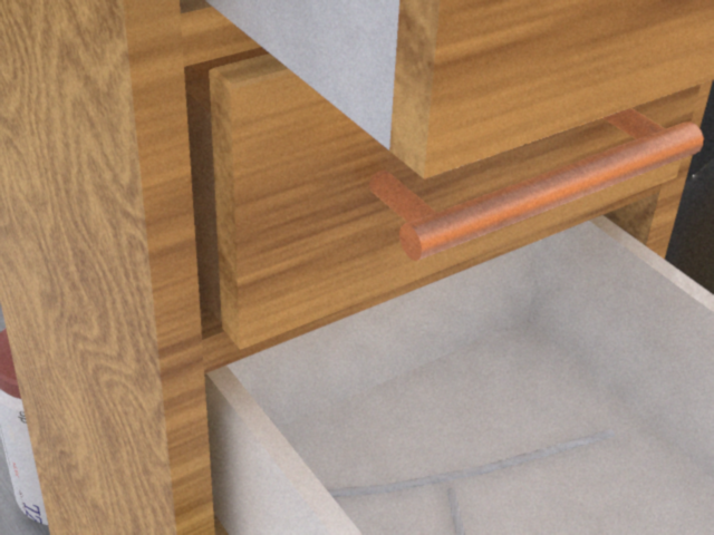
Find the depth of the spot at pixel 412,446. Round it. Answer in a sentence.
The spot at pixel 412,446 sits about 46 centimeters away.
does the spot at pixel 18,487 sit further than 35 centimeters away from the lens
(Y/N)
Y
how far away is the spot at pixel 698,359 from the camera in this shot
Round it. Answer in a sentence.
It's about 43 centimeters away.
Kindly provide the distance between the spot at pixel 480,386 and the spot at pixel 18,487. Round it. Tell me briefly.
Close to 35 centimeters.
